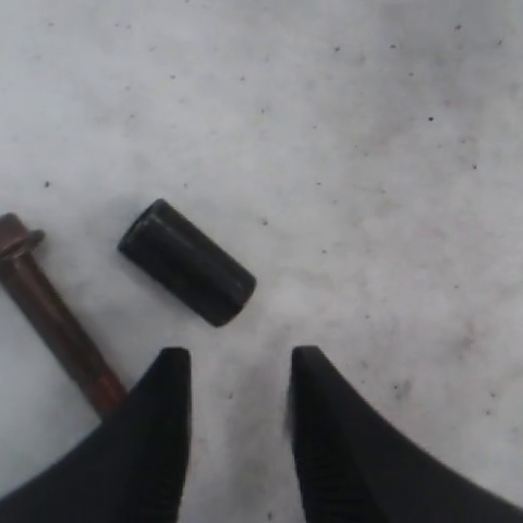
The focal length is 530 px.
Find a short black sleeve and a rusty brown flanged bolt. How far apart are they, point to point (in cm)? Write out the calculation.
Short black sleeve: pixel (187, 262), depth ≈ 13.7 cm
Rusty brown flanged bolt: pixel (40, 300), depth ≈ 13.5 cm
Offset in the image plane ≈ 3.8 cm
Depth offset = 13.7 - 13.5 = 0.2 cm
Total distance = √(offset in the image plane² + depth offset²) = √(3.8² + 0.2²) = 3.8 cm
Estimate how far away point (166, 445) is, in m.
0.085
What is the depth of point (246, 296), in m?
0.143
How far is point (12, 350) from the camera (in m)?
0.146
